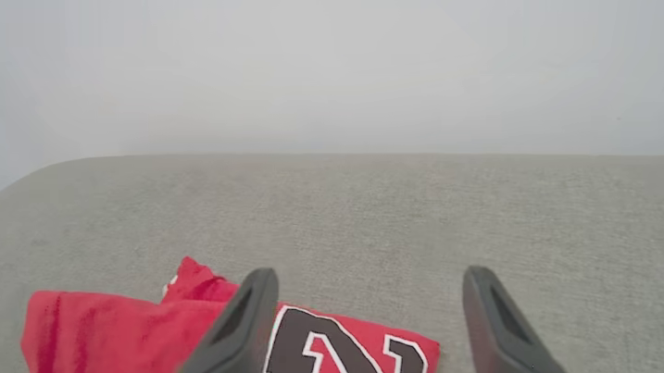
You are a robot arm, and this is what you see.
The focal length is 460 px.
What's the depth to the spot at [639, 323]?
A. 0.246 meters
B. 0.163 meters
A. 0.246 meters
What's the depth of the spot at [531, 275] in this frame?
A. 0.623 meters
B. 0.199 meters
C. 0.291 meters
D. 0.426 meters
C. 0.291 meters
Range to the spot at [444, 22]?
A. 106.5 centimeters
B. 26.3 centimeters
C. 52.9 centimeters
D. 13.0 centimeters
C. 52.9 centimeters
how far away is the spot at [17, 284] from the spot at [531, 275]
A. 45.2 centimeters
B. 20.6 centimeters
A. 45.2 centimeters
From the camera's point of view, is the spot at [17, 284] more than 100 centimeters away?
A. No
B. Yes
A. No
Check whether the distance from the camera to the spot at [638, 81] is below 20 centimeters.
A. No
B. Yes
A. No
